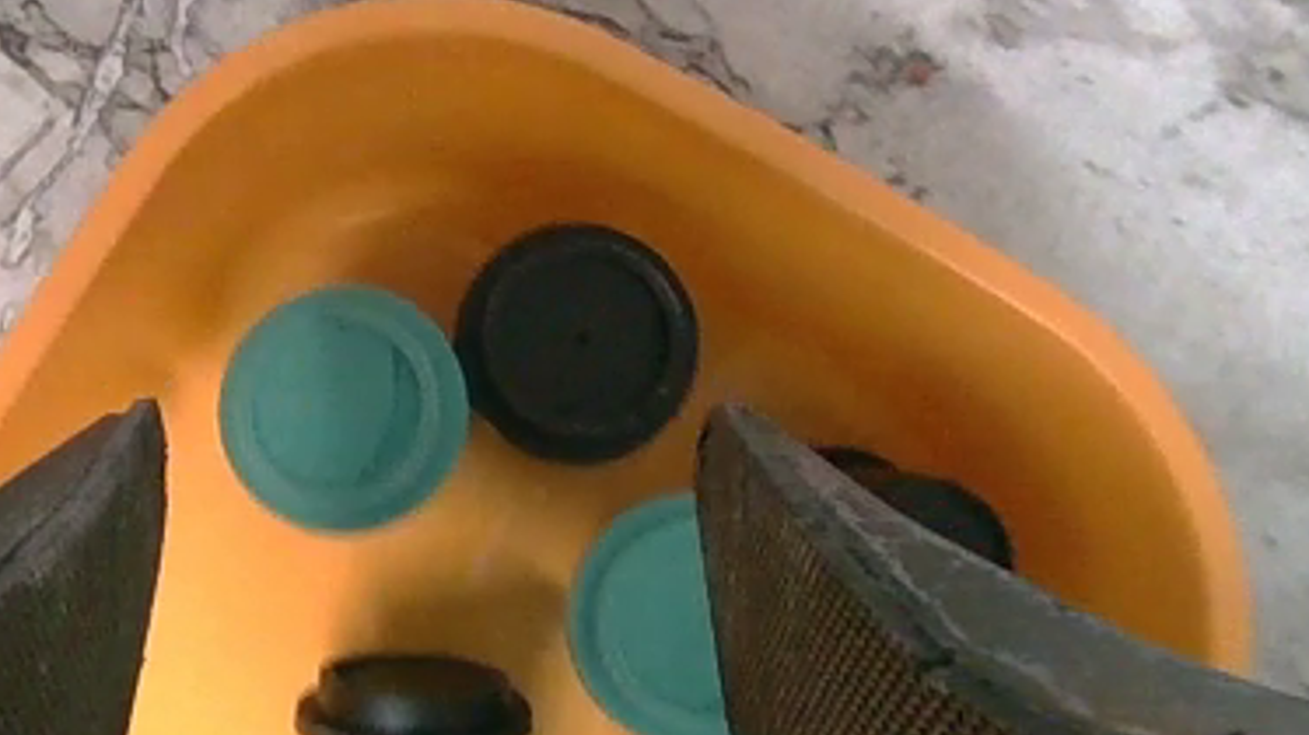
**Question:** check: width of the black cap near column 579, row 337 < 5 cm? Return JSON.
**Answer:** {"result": true}

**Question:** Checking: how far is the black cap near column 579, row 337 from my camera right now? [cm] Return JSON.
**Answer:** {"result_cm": 20.1}

